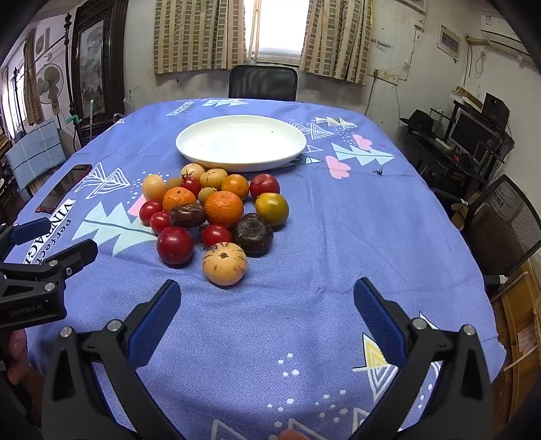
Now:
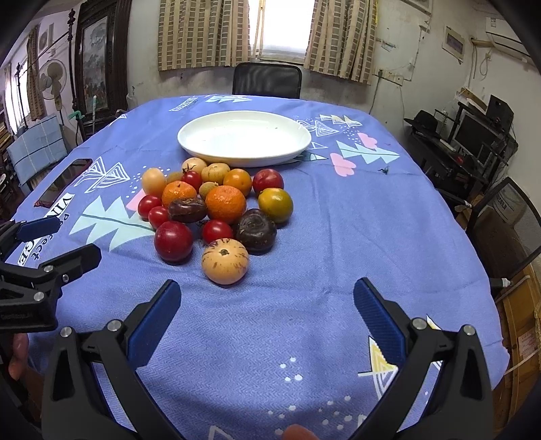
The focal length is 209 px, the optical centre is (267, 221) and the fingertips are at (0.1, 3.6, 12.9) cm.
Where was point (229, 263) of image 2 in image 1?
[229, 266]
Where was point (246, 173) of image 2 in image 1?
[243, 178]
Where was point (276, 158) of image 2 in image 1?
[272, 163]
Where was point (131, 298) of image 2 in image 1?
[132, 299]
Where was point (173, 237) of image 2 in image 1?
[174, 242]
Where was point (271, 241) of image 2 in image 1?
[268, 244]
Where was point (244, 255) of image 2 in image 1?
[243, 258]
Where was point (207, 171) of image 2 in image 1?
[205, 177]
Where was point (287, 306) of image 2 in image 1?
[284, 305]
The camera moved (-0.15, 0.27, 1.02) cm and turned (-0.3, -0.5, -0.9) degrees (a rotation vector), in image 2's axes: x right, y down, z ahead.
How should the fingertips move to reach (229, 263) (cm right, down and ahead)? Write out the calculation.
In image 1: (229, 266)
Lens distortion: small
Corrected for the turn = (229, 266) rotated by (0.3, 0.5, 0.9) degrees = (230, 264)
Disparity in x = 230 - 229 = 1 px, too small to triangulate
Depth by eye: about 16.8 cm
Right of the camera: about -3.2 cm
Down from the camera: about 3.5 cm
Offset = (right, down, depth) - fingertips = (-3.2, 3.5, 16.8) - (0.1, 3.6, 12.9) = (-3.3, -0.1, 3.9) cm
Would closing now pinch that exact spot? no
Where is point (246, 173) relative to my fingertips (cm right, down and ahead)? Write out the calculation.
In image 1: (243, 178)
Lens distortion: small
Corrected for the turn = (243, 178) rotated by (0.3, 0.5, 0.9) degrees = (246, 177)
Disparity in y = 177 - 173 = 4 px, too small to triangulate
Depth by eye: about 26.4 cm
Right of the camera: about -2.8 cm
Down from the camera: about -6.2 cm
Offset = (right, down, depth) - fingertips = (-2.8, -6.2, 26.4) - (0.1, 3.6, 12.9) = (-2.9, -9.8, 13.5) cm
Would closing now pinch that exact spot? no
